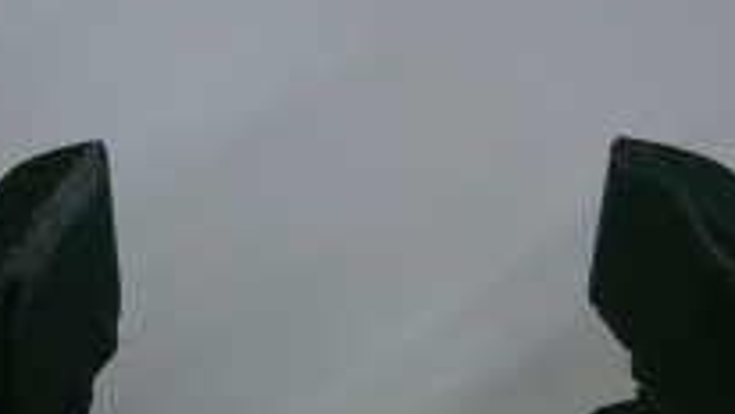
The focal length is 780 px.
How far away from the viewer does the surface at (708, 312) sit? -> About 8.5cm
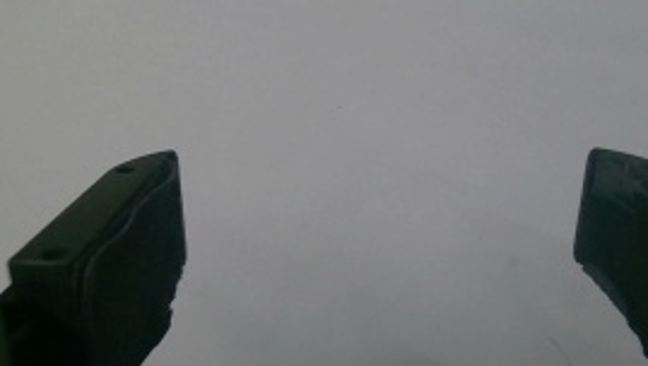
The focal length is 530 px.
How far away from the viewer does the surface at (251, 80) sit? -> About 20.8cm
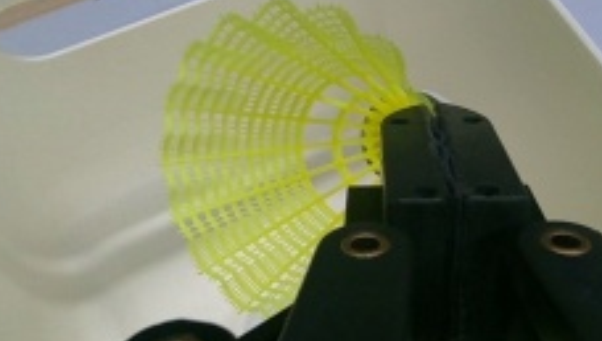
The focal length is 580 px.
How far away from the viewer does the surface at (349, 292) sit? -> About 7.0cm
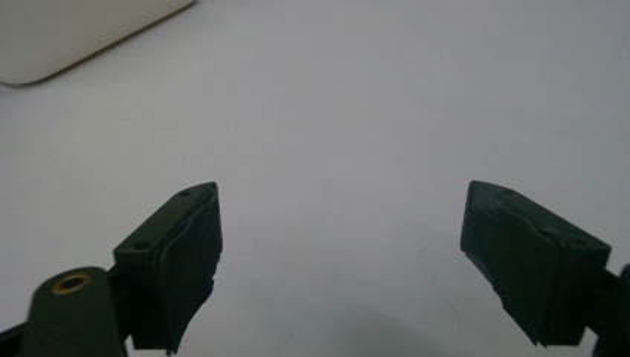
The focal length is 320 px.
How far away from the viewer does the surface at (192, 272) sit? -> About 7.6cm
